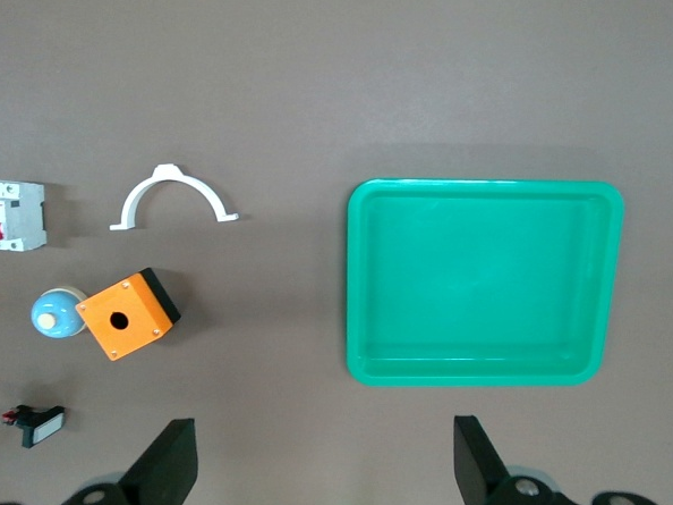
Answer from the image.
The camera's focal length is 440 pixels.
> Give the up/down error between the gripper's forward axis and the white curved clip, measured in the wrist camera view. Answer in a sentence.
From the hand camera's perspective, the white curved clip is offset from the gripper centerline by 12.6 centimetres up.
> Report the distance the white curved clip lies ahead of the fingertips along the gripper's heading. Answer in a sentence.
Measured along the approach axis, the fingertips are short of the white curved clip by 36.6 centimetres.
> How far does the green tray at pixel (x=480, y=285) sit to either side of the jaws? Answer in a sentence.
The lateral move that lines the hand up with the green tray is 17.8 centimetres right.
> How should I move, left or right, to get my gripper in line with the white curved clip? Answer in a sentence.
To line up with the white curved clip, the gripper must shift left.
